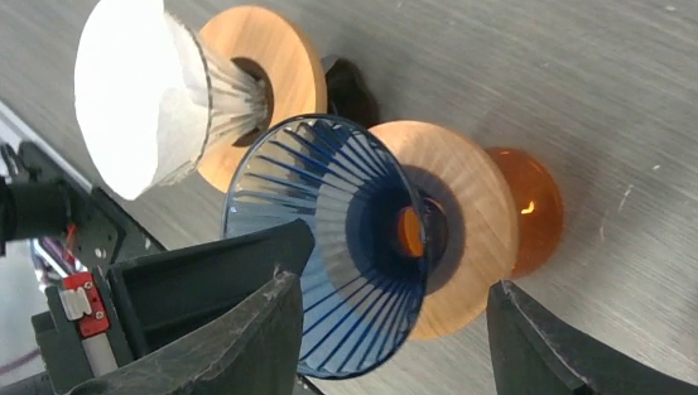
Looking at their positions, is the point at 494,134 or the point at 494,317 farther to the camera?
the point at 494,134

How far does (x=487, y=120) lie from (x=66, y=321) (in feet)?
0.917

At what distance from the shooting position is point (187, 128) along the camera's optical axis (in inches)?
11.23

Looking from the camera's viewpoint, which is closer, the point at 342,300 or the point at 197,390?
the point at 197,390

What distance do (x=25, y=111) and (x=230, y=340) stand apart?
698 mm

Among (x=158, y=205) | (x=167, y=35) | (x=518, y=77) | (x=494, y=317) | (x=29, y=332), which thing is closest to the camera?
(x=494, y=317)

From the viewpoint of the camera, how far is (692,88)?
29.4 cm

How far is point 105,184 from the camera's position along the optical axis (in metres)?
0.609

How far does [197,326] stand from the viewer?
0.198 metres

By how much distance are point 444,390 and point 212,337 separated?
0.332 metres

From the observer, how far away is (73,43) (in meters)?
0.620

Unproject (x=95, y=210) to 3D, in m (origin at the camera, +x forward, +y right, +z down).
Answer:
(0.607, -0.267, 0.014)

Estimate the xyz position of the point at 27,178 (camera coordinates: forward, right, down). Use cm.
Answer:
(65.7, -36.2, -2.1)

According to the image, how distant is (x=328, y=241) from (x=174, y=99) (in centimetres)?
10.8

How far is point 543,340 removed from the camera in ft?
0.302

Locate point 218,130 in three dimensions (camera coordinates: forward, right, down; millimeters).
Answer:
(308, -70, -36)

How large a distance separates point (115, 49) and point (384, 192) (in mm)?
170

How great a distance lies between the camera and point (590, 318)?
33.3 centimetres

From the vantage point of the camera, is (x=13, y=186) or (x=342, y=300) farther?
(x=13, y=186)

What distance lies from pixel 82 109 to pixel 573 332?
0.308 m

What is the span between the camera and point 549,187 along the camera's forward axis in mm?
336

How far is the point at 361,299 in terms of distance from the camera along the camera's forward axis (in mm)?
225

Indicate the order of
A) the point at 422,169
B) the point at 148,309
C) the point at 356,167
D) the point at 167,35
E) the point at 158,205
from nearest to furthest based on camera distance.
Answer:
the point at 148,309 < the point at 356,167 < the point at 422,169 < the point at 167,35 < the point at 158,205
